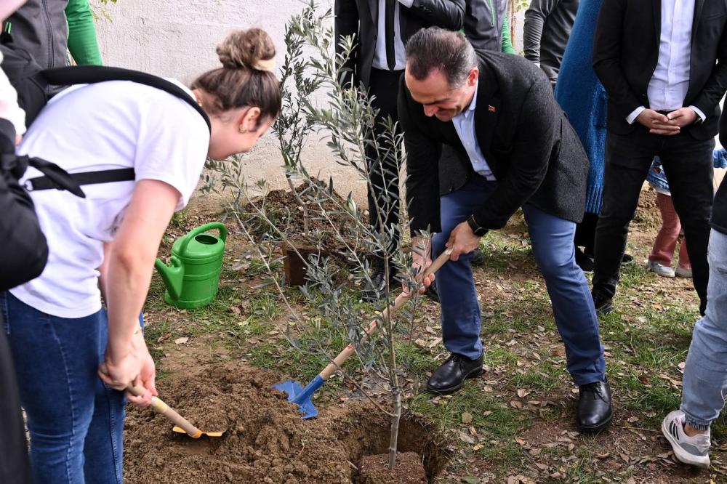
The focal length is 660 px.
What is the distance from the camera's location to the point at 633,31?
3715mm

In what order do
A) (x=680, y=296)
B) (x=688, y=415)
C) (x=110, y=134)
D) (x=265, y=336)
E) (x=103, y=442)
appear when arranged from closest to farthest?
(x=110, y=134), (x=103, y=442), (x=688, y=415), (x=265, y=336), (x=680, y=296)

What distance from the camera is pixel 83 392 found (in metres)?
1.84

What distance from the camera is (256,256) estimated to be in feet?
15.6

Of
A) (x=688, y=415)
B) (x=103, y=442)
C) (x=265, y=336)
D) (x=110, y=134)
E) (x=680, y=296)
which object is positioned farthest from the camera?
(x=680, y=296)

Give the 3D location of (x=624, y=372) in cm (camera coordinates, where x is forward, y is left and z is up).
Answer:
(365, -145, -72)

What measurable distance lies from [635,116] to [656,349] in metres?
1.37

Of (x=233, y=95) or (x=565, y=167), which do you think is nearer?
(x=233, y=95)

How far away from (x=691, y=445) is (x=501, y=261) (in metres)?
2.45

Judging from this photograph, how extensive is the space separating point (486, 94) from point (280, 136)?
1012 mm

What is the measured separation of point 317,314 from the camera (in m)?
4.16

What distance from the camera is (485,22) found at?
405 centimetres

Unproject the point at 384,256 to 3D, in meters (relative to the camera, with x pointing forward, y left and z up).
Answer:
(2.42, -0.08, -0.05)

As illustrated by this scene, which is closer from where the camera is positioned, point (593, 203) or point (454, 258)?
point (454, 258)

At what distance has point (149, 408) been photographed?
9.98 ft

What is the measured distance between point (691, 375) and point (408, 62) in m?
1.78

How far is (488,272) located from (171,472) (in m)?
2.99

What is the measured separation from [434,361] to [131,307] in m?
2.30

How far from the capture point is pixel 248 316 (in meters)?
4.20

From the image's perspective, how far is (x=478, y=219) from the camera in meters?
3.00

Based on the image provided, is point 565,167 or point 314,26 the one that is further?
point 565,167

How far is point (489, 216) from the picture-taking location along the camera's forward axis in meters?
2.96

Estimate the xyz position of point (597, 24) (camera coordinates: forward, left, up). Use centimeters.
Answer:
(394, -140, 130)
